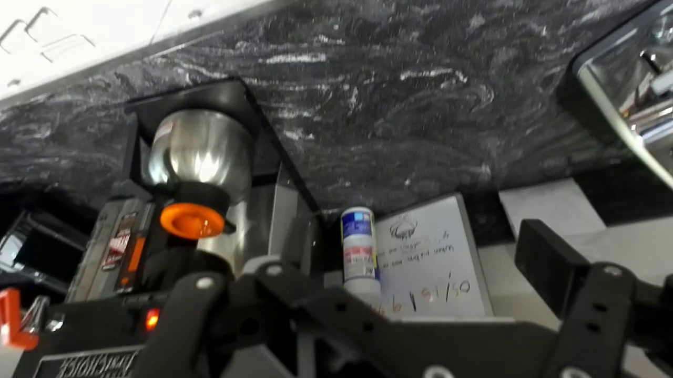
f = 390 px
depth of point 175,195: 58 cm
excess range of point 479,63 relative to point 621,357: 52 cm
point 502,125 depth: 71 cm
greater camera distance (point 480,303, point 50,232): point 50,232
